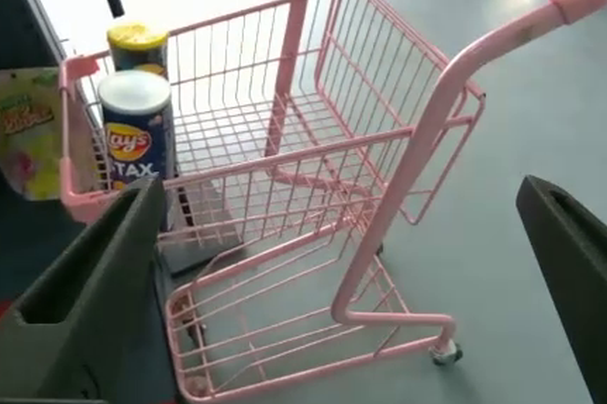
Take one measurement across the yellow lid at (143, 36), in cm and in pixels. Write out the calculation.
Physical size ≈ 6.4 cm
Edges: (107, 36), (166, 36)
Apparent size = 166 - 107 = 59 px
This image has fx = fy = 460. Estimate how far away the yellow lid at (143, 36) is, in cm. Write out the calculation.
Depth = focal length · physical size / apparent size = 460 · 6.4 / 59 = 49.9 cm
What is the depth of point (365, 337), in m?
1.168
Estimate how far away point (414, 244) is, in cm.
138.0
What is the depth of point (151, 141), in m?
0.466
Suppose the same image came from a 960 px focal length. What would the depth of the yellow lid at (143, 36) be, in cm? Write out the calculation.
Depth = focal length · physical size / apparent size = 960 · 6.4 / 59 = 104.1 cm
